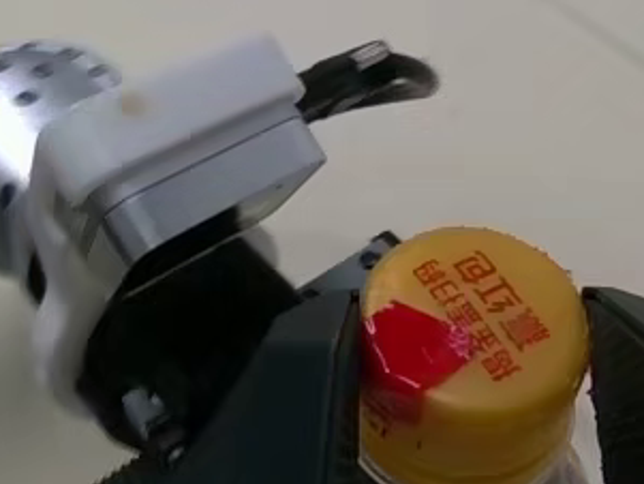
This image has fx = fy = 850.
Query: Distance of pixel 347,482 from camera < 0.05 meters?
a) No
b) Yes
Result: a)
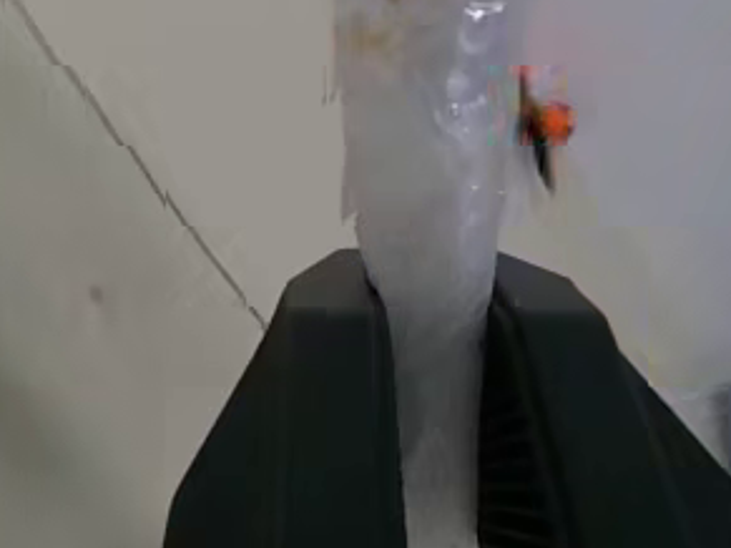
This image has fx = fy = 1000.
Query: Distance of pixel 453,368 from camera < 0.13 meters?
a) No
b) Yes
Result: b)
